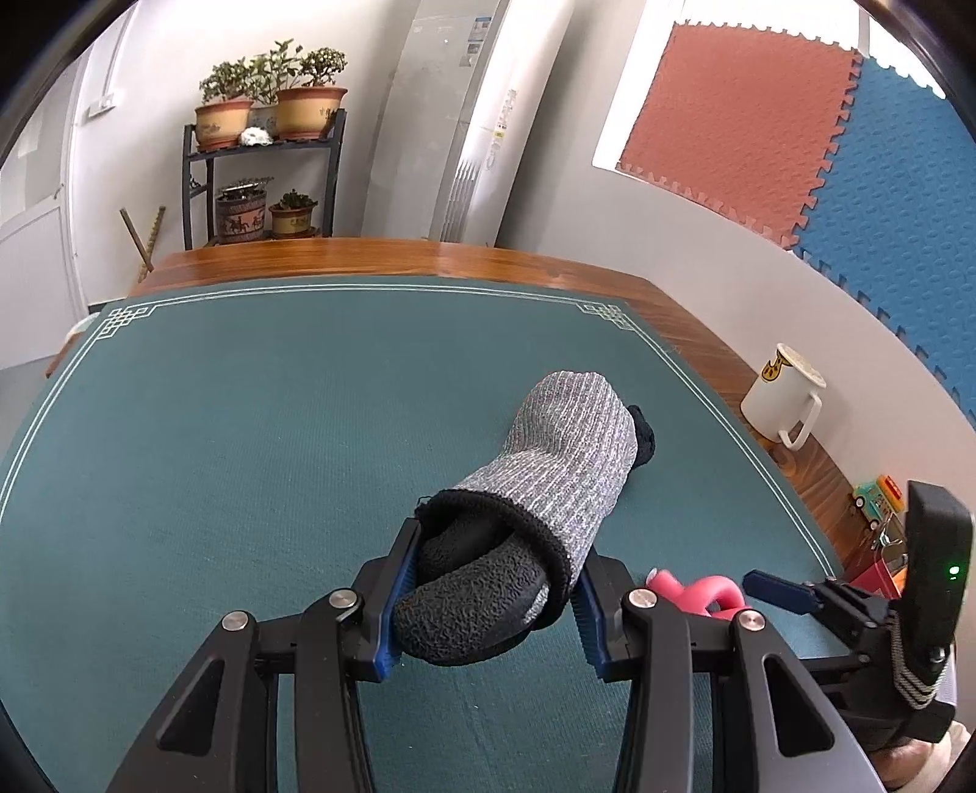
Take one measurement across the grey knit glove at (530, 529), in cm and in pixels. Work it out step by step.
True size ≈ 3.9 cm
Edges: (456, 486), (584, 560)
Size in the image = sqrt((584 - 456)^2 + (560 - 486)^2) = 148 px
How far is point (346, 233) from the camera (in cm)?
135.1
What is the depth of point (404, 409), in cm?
26.1
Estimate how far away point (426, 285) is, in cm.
42.4
